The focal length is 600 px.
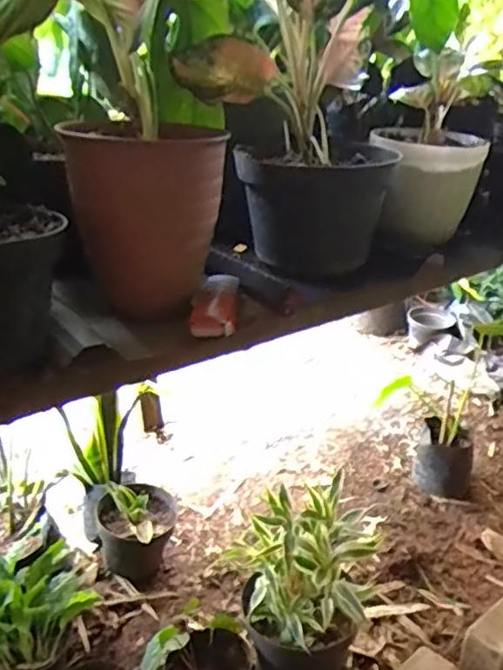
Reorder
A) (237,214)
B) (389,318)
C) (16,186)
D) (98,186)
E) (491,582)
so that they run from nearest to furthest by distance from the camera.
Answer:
(98,186) → (16,186) → (237,214) → (491,582) → (389,318)

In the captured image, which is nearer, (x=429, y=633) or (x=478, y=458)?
(x=429, y=633)

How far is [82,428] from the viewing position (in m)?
1.66

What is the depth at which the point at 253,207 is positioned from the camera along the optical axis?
0.81 meters

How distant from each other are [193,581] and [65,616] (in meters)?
0.34

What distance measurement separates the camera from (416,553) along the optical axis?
1.31 metres

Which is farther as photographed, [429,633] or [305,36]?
[429,633]

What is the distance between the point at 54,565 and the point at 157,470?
1.750ft

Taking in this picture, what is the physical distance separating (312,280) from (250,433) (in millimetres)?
964

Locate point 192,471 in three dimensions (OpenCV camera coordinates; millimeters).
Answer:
(-164, 382, 1653)

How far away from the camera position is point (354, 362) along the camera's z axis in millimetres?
2151

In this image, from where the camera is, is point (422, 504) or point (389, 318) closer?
point (422, 504)

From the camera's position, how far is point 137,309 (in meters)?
0.79

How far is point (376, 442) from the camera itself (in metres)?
1.68

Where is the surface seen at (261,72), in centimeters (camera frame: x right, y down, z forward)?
(1.2, -29.4, 67.8)

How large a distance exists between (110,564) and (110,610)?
0.11m

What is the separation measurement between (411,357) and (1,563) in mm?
1501

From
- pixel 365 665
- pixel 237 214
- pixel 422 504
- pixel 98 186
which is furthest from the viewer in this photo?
pixel 422 504

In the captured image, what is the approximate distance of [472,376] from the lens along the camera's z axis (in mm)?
1953

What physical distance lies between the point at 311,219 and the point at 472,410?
126.0 cm

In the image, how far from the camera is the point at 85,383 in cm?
59.8

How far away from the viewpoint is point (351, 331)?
2.30 metres

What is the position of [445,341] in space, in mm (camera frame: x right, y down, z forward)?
(691, 22, 2094)
